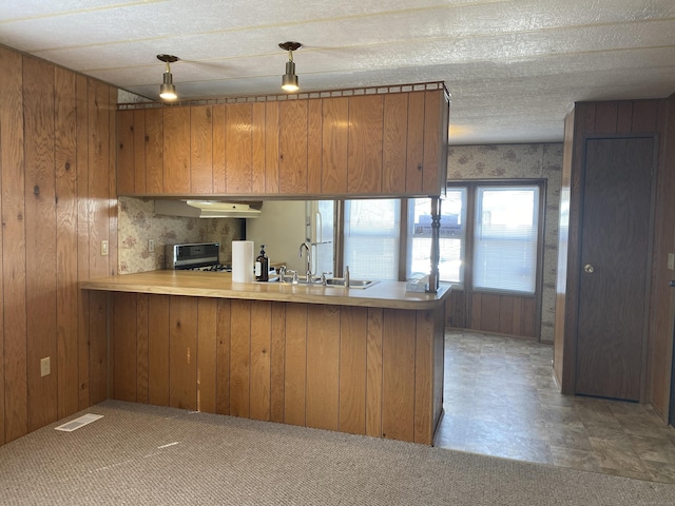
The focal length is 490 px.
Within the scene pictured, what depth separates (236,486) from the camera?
2.49 m

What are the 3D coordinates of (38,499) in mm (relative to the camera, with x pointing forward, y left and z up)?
(2357, 1429, -1177)

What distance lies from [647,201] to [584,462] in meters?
2.08

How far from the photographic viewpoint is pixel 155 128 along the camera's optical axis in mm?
3600

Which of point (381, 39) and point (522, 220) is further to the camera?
point (522, 220)

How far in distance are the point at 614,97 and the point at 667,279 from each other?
1.41 m

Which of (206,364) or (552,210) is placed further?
(552,210)

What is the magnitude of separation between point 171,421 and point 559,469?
2403 millimetres

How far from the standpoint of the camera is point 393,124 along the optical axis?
10.1ft

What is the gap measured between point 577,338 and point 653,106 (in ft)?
6.14

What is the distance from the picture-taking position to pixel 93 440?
2986 millimetres

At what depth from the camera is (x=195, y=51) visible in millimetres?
2873

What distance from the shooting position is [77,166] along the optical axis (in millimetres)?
3354

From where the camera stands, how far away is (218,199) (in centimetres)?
366

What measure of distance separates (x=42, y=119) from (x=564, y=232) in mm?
3941

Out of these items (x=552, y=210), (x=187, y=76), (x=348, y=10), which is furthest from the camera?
(x=552, y=210)

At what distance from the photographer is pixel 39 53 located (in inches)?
116

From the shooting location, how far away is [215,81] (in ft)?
11.5

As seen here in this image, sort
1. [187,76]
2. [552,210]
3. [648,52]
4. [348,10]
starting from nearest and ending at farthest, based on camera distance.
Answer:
[348,10]
[648,52]
[187,76]
[552,210]

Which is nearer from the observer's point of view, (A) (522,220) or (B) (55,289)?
(B) (55,289)

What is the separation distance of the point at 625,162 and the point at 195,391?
365cm

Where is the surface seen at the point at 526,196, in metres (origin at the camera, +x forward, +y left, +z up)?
(5.96, -2.29, 0.68)

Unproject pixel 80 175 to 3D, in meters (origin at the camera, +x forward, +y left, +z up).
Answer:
(3.38, 1.76, 0.53)
